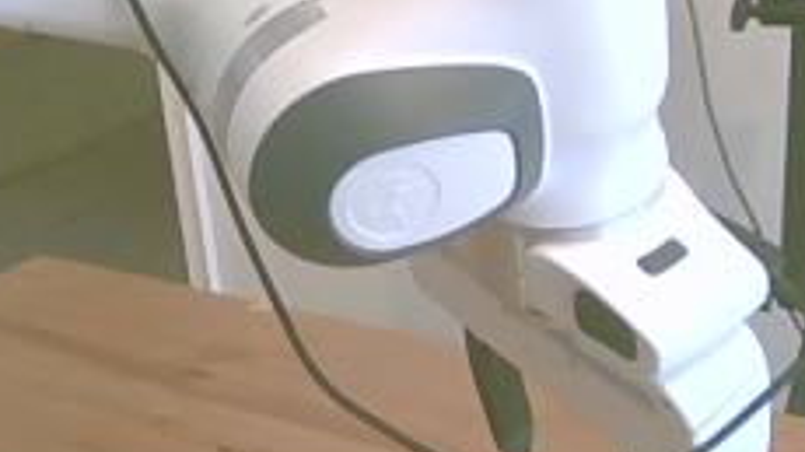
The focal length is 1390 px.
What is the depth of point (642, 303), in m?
0.528
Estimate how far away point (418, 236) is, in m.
0.500
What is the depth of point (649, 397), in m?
0.568
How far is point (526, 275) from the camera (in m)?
0.559
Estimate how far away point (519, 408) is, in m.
0.703
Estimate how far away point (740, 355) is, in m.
0.540
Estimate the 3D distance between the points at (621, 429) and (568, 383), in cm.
3.2
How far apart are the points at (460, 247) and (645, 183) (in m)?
0.130
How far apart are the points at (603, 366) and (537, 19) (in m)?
0.179
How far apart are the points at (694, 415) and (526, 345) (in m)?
0.110
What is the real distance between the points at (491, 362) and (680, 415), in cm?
15.6
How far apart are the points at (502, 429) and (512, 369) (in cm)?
4.1
